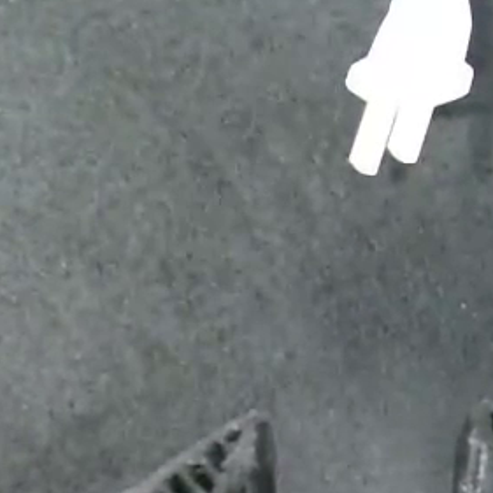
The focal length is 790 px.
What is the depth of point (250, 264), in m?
0.155
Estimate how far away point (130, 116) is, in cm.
16.0
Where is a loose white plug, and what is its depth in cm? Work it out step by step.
Pixel: (413, 58)
Edges: (380, 27), (472, 78)
Apparent span = √((472 − 380)² + (78 − 27)²) = 105 px
Physical span ≈ 1.9 cm
Distance = focal length × physical span / apparent span = 790 × 1.9 / 105 = 14.3 cm
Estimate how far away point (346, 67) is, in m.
0.153
